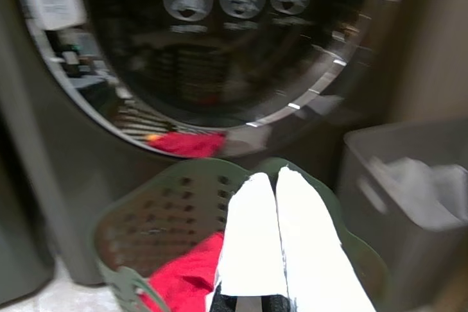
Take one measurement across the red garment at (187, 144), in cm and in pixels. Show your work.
Actual span ~ 11.9 cm
Edges: (148, 143), (221, 145)
Apparent span = sqrt((221 - 148)**2 + (145 - 143)**2) = 73 px
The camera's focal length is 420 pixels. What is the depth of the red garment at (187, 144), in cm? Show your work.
Distance from the camera = focal length * actual span / apparent span = 420 * 11.9 / 73 = 68.5 cm
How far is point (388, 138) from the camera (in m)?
0.81
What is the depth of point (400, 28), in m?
0.68
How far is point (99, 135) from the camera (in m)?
0.61
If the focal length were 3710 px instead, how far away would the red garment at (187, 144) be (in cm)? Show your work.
Distance from the camera = focal length * actual span / apparent span = 3710 * 11.9 / 73 = 604.8 cm
